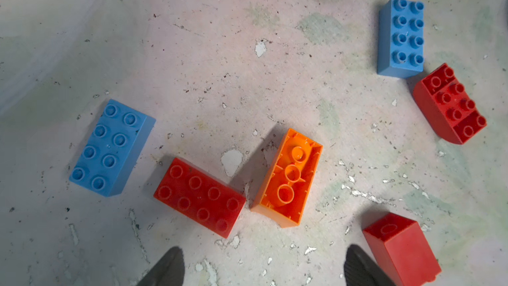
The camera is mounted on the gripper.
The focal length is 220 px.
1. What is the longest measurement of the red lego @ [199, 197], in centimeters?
6.3 centimeters
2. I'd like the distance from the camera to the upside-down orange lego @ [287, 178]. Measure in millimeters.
168 millimeters
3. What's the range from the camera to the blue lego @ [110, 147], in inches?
6.7 inches
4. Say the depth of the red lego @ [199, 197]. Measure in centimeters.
16.9 centimeters
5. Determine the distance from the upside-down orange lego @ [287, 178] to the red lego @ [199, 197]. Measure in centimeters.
6.8 centimeters
